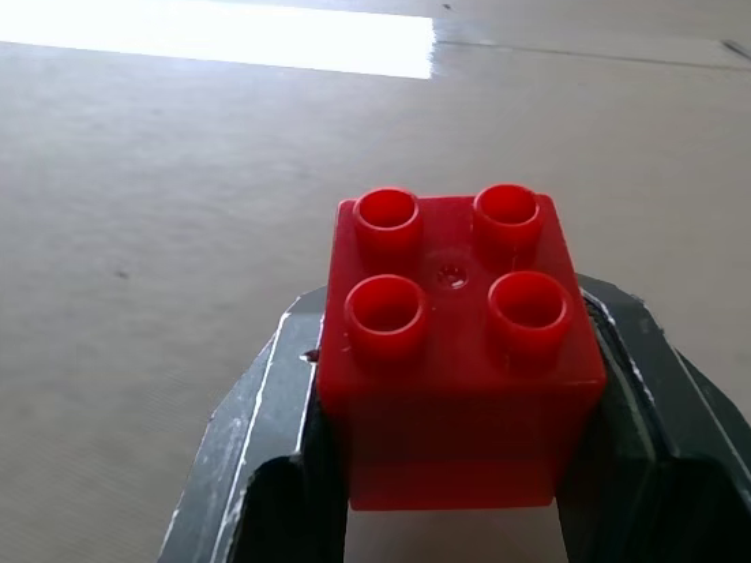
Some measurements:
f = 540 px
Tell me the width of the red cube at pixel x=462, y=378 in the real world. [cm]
Approx. 3.2 cm
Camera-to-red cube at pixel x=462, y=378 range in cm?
Approx. 6.1 cm
